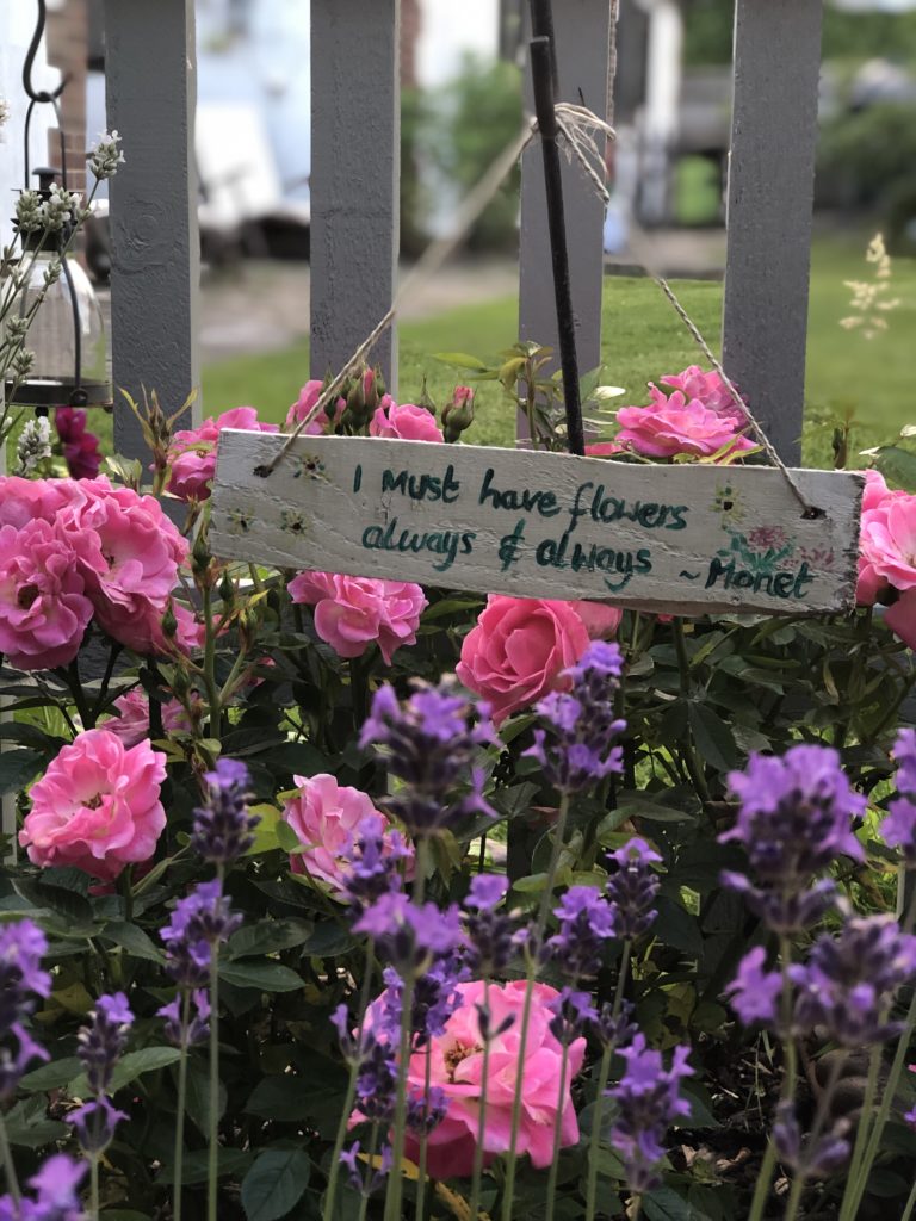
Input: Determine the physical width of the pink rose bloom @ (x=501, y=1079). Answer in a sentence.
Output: For the pink rose bloom @ (x=501, y=1079), the width is 82 mm.
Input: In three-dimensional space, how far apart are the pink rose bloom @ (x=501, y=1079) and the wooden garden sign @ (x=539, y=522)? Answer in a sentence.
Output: The wooden garden sign @ (x=539, y=522) lies at a distance from the pink rose bloom @ (x=501, y=1079) of about 269 mm.
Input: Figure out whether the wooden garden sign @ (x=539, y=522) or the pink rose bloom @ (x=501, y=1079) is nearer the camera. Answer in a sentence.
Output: Between the pink rose bloom @ (x=501, y=1079) and the wooden garden sign @ (x=539, y=522), the lens is nearest to the pink rose bloom.
